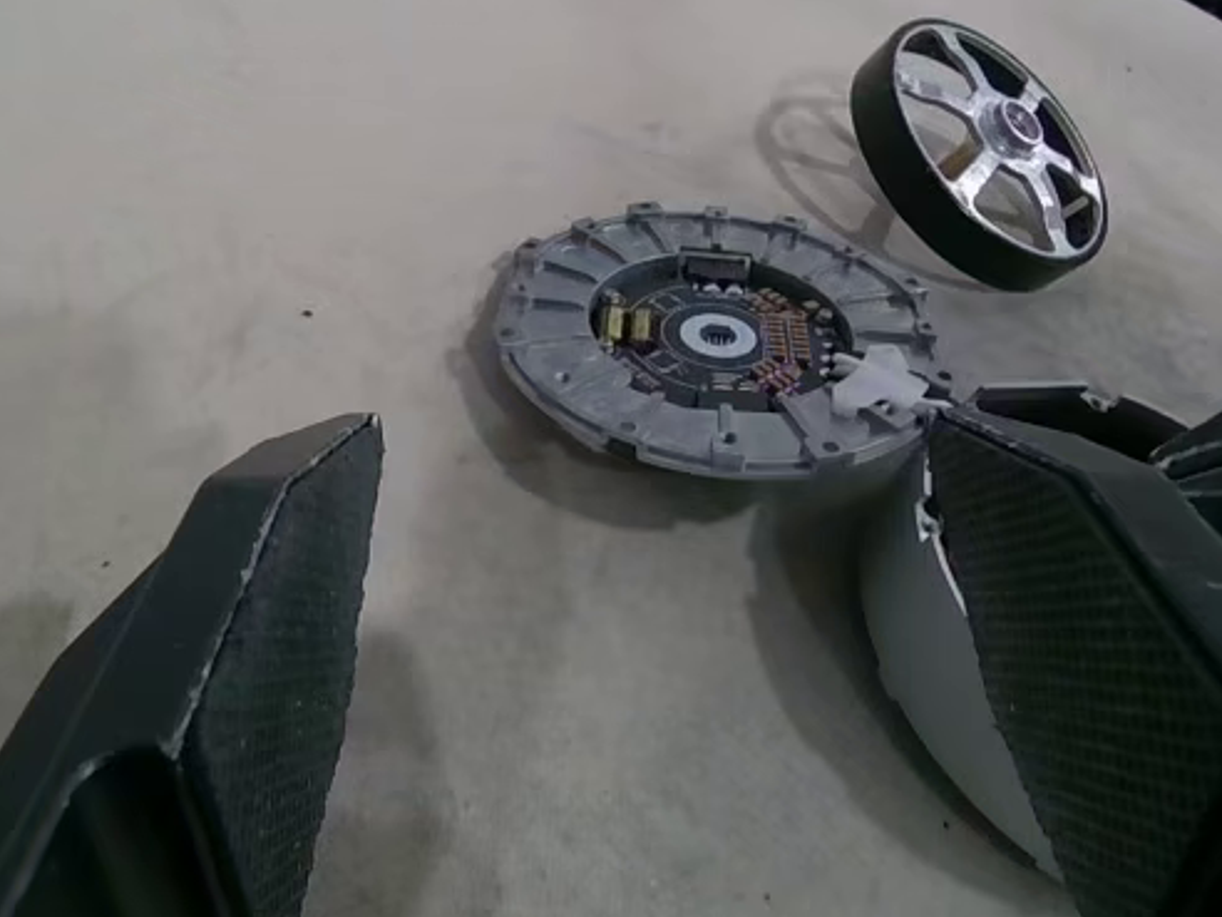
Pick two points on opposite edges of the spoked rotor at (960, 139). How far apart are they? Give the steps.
Real size ≈ 8.2 cm
Opposite edges: (875, 54), (1082, 261)
Apparent size = √((1082 − 875)² + (261 − 54)²) = 293 px
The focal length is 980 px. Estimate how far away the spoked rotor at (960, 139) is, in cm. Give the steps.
Distance = focal length × real size ÷ apparent size = 980 × 8.2 ÷ 293 = 27.4 cm
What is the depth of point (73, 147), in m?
0.199
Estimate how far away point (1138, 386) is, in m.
0.262
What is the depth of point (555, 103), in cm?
27.7
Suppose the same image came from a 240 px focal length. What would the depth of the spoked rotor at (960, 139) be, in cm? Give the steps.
Distance = focal length × real size ÷ apparent size = 240 × 8.2 ÷ 293 = 6.7 cm
